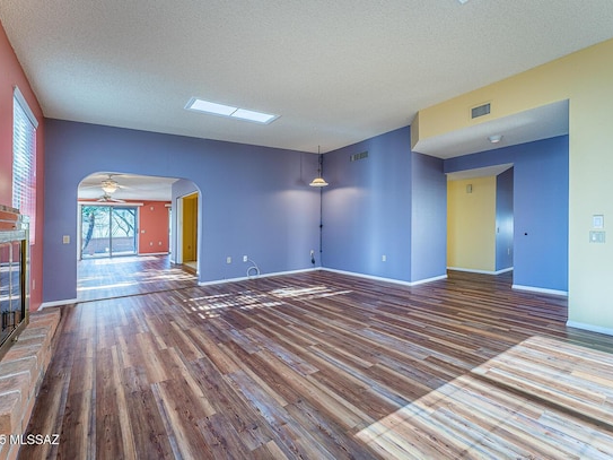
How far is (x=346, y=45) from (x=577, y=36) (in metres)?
2.38

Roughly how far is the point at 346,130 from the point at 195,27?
11.9 feet

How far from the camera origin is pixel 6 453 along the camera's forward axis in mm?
1481

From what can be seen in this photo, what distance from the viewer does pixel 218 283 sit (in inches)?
255

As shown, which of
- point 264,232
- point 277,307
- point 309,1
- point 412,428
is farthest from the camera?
point 264,232

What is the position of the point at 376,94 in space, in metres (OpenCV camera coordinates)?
(1.04, -1.98, 4.28)

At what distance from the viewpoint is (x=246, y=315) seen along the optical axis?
4205 millimetres

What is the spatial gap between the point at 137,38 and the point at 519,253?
6.61 meters

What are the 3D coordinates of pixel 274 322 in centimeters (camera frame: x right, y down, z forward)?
(-39, 120, 389)

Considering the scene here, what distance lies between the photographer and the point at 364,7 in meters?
2.57

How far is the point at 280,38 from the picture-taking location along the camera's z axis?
3.05m

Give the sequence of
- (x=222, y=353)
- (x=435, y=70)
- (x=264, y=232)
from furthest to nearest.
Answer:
1. (x=264, y=232)
2. (x=435, y=70)
3. (x=222, y=353)

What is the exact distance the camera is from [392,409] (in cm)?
197

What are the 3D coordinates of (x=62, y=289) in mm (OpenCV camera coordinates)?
(-3987, 987, 5214)

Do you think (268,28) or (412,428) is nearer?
(412,428)

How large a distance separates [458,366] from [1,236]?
3554mm

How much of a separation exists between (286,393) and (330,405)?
36 cm

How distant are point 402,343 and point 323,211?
5.27 m

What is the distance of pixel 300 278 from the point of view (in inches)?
270

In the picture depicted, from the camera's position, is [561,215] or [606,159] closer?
[606,159]

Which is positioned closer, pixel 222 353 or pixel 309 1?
pixel 309 1

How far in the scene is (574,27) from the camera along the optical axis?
2.72 metres

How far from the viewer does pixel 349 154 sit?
23.6ft
